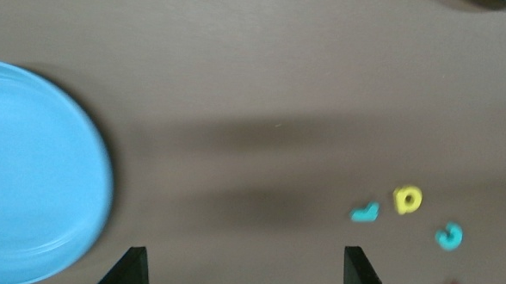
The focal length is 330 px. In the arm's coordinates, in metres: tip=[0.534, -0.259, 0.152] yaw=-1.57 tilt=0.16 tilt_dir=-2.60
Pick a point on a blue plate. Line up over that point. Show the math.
Blue plate: at (50, 162)
Where the gripper would land: (243, 157)
Error right in the picture ≈ -0.171 m
Error up in the picture ≈ 0.005 m
Picture right, in the arm's axes = (cos(yaw), sin(yaw)) = (cos(-1.57), sin(-1.57)) = (0.001, -1.000)
Picture up, in the arm's axes = (-sin(yaw), cos(yaw)) = (1.000, 0.001)
Move = error right × picture right + error up × picture up = -0.171 × (0.001, -1.000) + 0.005 × (1.000, 0.001) = (0.005, 0.171) m
Goal = tip + move = (0.534, -0.259) + (0.005, 0.171) = (0.539, -0.088) m
Length of the move = √(0.005² + 0.171²) = 0.171 m
Lined up before moving (within 0.02 m)? 0.171 ≥ 0.02, so no
